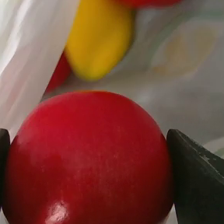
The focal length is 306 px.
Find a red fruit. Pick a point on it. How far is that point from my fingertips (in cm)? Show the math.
Where the fingertips would meet: at (90, 135), depth ≈ 14.9 cm
Red fruit: at (86, 170), depth ≈ 10.5 cm
Forward = object depth - fingertip depth = 10.5 - 14.9 = -4.4 cm
Right of the fingertips ≈ 0.0 cm
Down from the fingertips ≈ 0.6 cm
Distance = sqrt(forward^2 + right^2 + down^2) = sqrt((-4.4)^2 + 0.0^2 + 0.6^2) = 4.4 cm
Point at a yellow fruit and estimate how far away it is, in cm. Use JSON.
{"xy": [97, 29], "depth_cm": 22.4}
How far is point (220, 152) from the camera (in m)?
0.201
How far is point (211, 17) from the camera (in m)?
0.205
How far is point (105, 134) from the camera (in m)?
0.113
